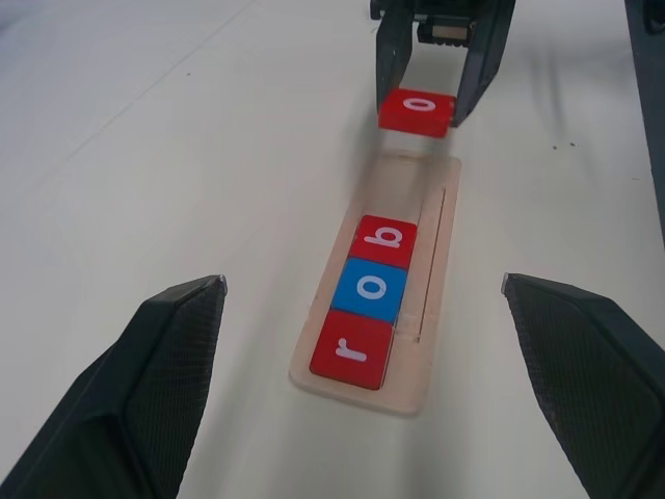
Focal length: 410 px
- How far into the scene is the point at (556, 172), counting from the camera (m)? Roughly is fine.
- 0.27 meters
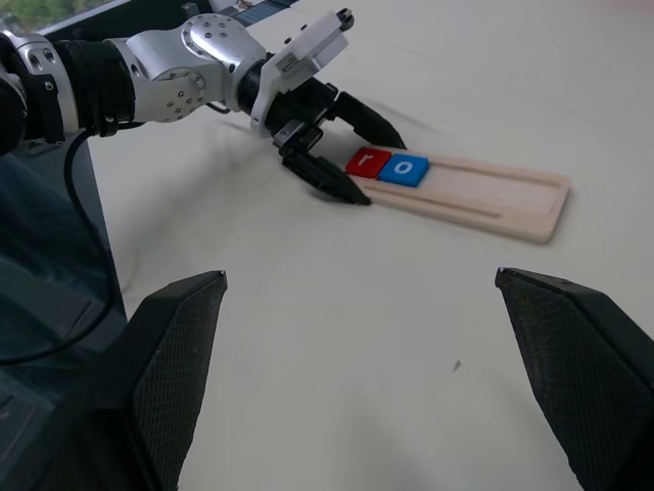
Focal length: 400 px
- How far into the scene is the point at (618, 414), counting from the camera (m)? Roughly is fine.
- 0.06 meters
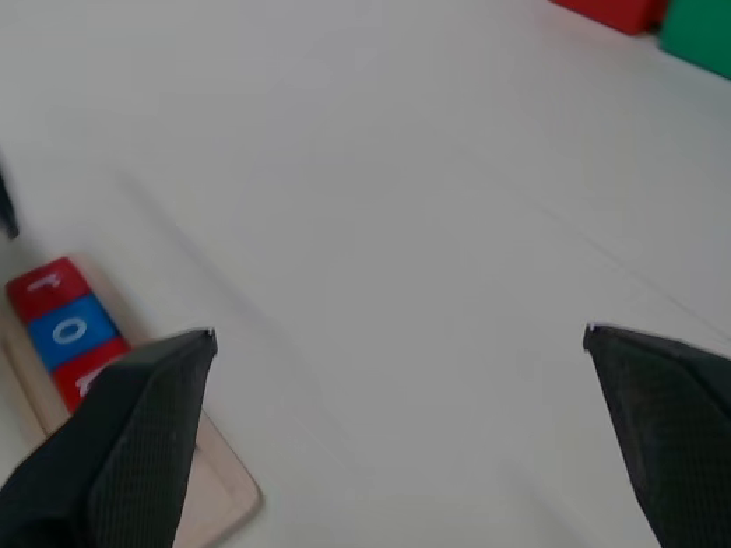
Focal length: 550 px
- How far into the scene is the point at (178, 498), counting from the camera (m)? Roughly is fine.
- 0.08 meters
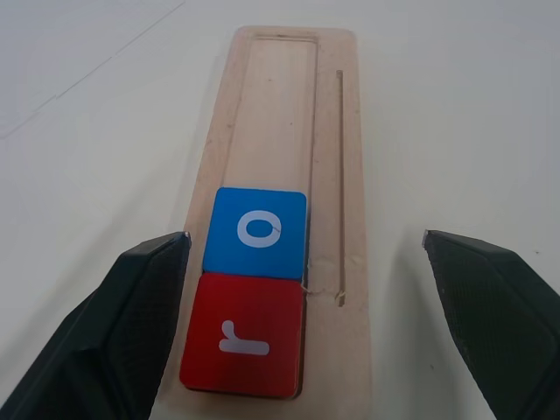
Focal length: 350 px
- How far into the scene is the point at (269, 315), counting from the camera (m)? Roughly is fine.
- 0.09 meters
